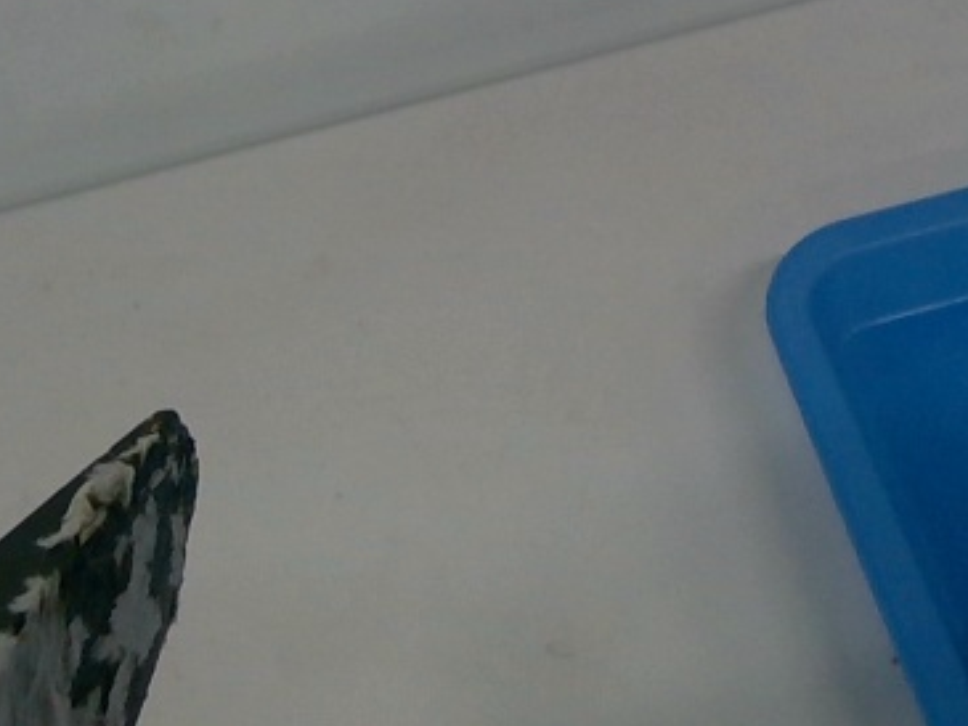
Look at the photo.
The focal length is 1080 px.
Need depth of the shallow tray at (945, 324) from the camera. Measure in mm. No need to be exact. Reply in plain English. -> Approximately 347 millimeters.
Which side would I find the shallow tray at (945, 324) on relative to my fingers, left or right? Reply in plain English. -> My answer: right.
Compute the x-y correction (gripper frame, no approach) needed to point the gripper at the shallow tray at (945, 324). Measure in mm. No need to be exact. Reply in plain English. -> Shift 121 millimeters to the right and 140 millimeters down.
